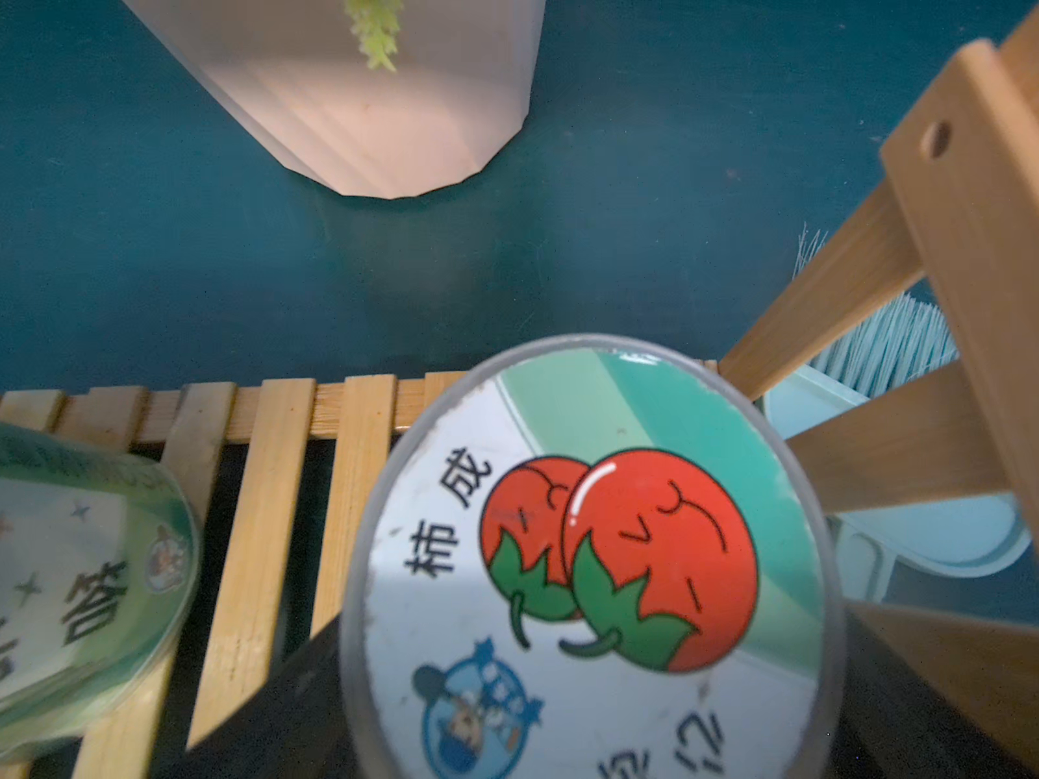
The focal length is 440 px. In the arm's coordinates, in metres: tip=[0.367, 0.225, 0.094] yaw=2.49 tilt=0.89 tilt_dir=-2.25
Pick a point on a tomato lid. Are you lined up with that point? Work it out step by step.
Tomato lid: at (595, 612)
Where the gripper would land if it went straight down: (578, 615)
Offset right in the image: about 0.002 m
Offset up in the image: about 0.003 m
Image right, in the arm's axes = (cos(yaw), sin(yaw)) = (cos(2.49), sin(2.49)) = (-0.795, 0.606)
Image up, in the arm's axes = (-sin(yaw), cos(yaw)) = (-0.606, -0.795)
Move = offset right * image right + offset up * image up = 0.002 * (-0.795, 0.606) + 0.003 * (-0.606, -0.795) = (-0.003, -0.001) m
Goal = tip + move = (0.367, 0.225) + (-0.003, -0.001) = (0.364, 0.224) m
Length of the move = sqrt((-0.003)^2 + (-0.001)^2) = 0.003 m
Lined up (within 0.02 m)? 0.003 < 0.02, so yes
